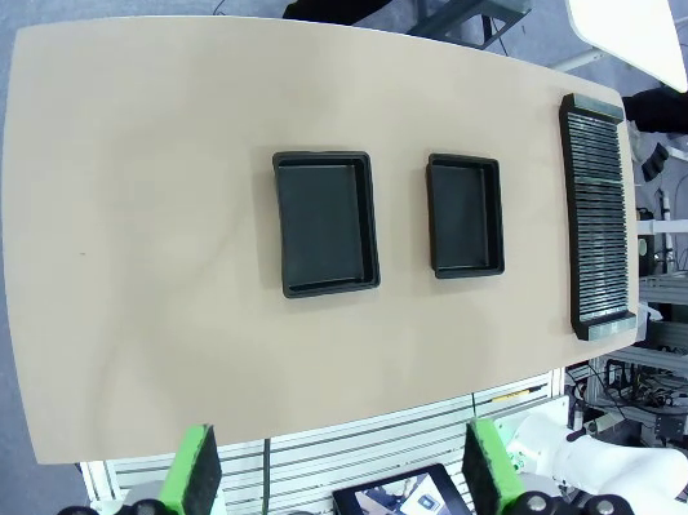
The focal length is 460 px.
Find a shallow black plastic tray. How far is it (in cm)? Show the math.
Pixel: (324, 187)
Edges: (321, 152), (331, 292)
Apparent size = sqrt((331 - 321)^2 + (292 - 152)^2) = 140 px
True size ≈ 18.9 cm
Depth = focal length * true size / apparent size = 460 * 18.9 / 140 = 62.1 cm
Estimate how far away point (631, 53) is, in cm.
92.1
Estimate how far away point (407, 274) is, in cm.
69.2
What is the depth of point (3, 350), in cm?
117.4
